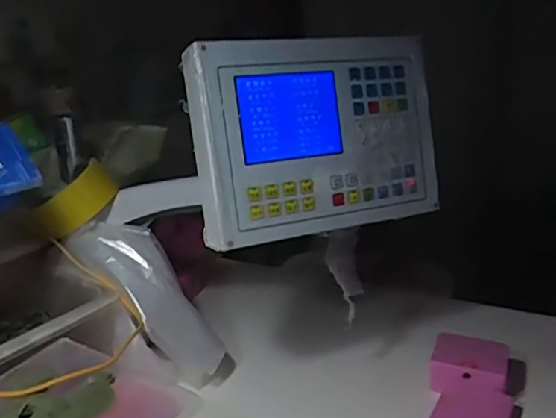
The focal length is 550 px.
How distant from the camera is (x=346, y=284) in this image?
23.24 inches

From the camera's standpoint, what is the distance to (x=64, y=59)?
3.459ft

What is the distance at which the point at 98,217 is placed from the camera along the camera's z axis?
0.647 metres

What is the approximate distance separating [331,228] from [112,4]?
2.765ft

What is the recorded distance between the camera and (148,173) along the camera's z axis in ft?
2.467

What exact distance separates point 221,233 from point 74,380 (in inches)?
6.99

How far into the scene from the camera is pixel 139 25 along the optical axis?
1169 mm

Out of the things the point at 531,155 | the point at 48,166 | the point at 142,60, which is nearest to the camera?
the point at 48,166

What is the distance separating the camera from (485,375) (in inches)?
23.12

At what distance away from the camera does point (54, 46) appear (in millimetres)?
1051

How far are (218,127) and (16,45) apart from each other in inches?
30.42

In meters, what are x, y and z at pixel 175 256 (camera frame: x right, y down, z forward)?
(-0.189, 0.087, 1.019)

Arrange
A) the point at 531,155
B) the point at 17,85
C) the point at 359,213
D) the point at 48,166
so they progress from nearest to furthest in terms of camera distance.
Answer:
the point at 359,213 → the point at 48,166 → the point at 531,155 → the point at 17,85

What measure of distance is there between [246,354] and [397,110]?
13.62 inches

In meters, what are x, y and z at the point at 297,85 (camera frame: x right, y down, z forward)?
(0.019, -0.118, 0.528)

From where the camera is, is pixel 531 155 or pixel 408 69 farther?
pixel 531 155

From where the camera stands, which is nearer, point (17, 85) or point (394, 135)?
point (394, 135)

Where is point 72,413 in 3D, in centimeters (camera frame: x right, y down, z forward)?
(-15.6, 15.5, 41.9)

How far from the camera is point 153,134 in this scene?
0.756 m

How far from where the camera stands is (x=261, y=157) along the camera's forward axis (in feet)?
1.691

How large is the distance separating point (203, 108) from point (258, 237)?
127 millimetres

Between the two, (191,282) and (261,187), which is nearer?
(261,187)

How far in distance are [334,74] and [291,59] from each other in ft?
0.145
